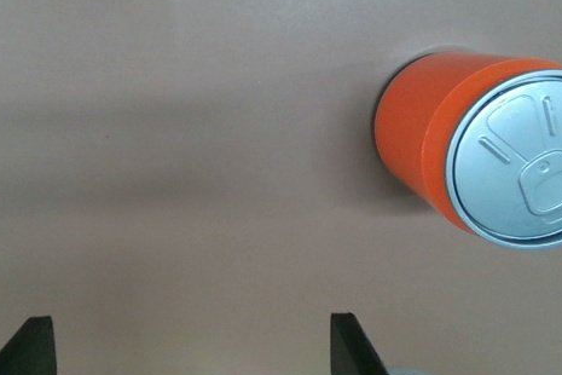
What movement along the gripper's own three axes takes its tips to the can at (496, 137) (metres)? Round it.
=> right 0.25, up 0.04, forward 0.25
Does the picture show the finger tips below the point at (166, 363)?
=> no
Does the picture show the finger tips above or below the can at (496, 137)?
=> below
